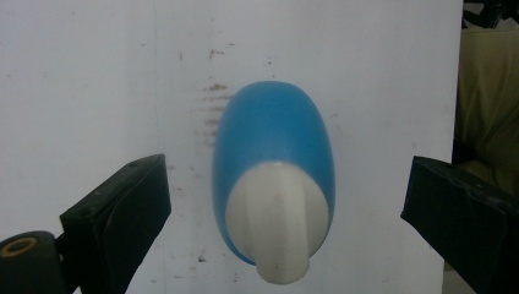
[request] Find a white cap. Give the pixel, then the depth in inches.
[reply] (278, 228), 3 in
